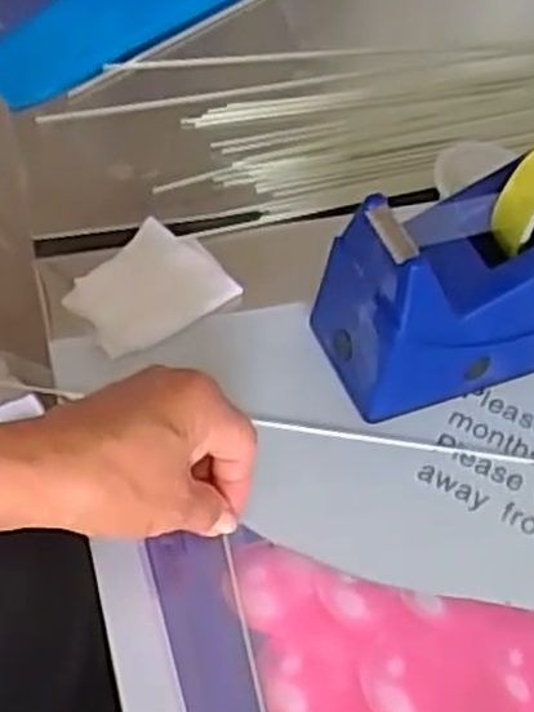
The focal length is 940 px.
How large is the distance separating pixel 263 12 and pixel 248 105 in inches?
3.27

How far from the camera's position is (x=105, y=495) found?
345 mm

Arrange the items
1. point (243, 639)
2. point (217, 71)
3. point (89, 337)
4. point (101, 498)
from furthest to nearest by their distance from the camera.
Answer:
point (217, 71), point (89, 337), point (243, 639), point (101, 498)

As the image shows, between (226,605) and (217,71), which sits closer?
(226,605)

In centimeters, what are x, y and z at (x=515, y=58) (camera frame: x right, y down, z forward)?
(15.4, -18.2, 63.4)

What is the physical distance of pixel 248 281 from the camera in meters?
0.534

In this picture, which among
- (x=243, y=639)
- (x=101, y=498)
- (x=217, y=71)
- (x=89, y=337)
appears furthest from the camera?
(x=217, y=71)

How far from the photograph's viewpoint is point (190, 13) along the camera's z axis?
2.074ft

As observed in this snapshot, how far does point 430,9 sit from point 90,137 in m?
0.240

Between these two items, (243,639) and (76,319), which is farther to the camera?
(76,319)

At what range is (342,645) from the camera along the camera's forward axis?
396 millimetres

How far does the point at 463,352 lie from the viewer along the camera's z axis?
1.463 ft

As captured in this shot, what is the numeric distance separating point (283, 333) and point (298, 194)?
94mm

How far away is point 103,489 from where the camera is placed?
1.129 ft

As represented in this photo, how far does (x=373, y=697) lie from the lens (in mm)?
383

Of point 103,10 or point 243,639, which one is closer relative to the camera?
point 243,639

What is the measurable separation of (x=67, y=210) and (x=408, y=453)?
0.229m

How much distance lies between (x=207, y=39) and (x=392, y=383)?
0.292 metres

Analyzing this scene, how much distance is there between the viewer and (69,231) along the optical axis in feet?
1.717

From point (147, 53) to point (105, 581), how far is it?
0.361 metres

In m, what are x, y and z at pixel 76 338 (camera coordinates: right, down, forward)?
(-0.098, -0.008, 0.484)

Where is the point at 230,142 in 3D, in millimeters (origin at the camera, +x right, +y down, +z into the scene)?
(-22, -121, 570)

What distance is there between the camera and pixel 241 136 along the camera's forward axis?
57.5 cm
